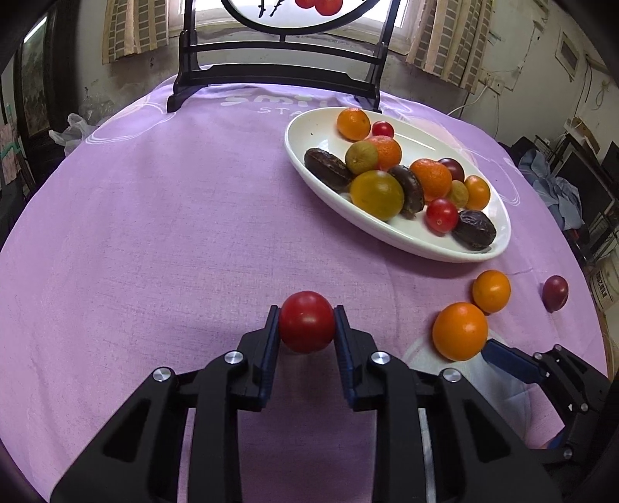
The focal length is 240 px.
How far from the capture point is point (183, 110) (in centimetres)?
29.0

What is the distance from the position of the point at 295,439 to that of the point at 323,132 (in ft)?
0.951

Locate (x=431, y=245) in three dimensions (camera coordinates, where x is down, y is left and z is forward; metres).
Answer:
(-0.006, -0.078, 0.134)

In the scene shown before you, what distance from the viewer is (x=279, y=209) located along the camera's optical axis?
182mm

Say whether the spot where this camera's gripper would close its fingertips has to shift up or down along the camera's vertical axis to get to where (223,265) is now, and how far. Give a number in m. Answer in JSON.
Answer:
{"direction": "up", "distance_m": 0.028}

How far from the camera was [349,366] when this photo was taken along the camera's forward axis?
0.242 feet

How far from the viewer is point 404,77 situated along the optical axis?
764mm

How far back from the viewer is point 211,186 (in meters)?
0.187

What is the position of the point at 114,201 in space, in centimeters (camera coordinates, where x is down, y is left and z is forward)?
(-4.9, 17.3, 16.0)

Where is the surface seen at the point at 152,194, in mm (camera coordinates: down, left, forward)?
(-53, 133, 171)

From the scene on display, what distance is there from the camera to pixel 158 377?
2.44 inches

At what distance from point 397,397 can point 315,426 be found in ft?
0.216

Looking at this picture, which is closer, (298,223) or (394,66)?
(298,223)

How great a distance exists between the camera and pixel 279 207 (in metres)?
0.184

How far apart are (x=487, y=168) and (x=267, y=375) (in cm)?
47.0

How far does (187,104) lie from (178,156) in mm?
203

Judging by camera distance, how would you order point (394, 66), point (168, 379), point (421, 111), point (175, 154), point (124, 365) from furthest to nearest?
point (394, 66) > point (421, 111) > point (175, 154) > point (124, 365) > point (168, 379)

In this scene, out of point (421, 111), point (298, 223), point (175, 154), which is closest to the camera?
point (298, 223)

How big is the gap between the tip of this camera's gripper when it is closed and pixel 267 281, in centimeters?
3.3

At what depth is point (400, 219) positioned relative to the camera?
188 mm

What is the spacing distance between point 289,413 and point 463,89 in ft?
4.294

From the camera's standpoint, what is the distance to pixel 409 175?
167mm

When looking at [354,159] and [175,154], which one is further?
[175,154]

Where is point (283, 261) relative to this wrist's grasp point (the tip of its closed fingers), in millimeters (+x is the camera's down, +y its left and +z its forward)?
(-30, 14, 25)

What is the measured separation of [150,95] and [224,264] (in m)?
0.426

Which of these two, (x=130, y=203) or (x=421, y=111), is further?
(x=421, y=111)

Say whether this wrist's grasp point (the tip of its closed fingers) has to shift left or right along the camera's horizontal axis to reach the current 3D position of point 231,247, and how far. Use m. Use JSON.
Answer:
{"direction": "left", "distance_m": 0.050}
